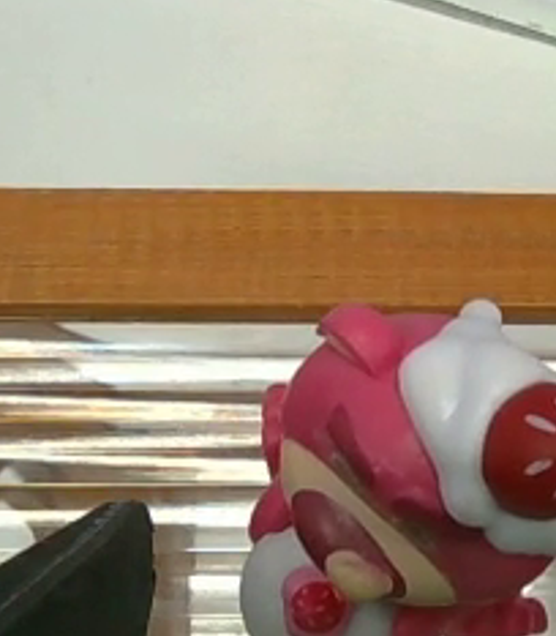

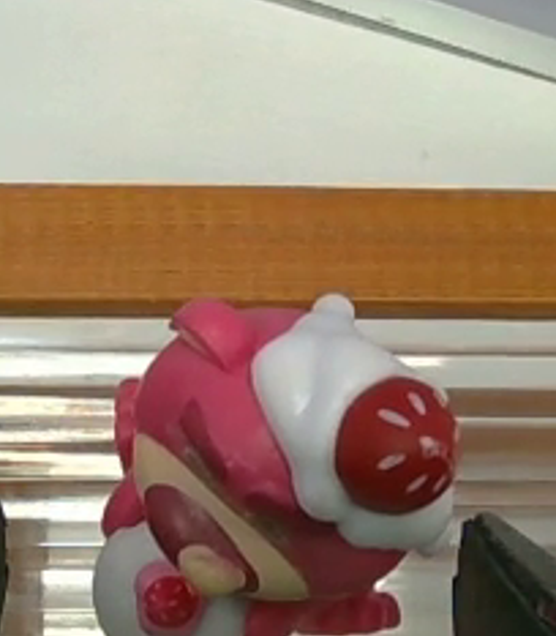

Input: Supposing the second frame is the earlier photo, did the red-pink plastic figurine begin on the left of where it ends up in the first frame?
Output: Yes.
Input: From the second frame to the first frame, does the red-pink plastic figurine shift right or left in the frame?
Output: Right.
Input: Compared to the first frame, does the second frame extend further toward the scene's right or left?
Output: Right.
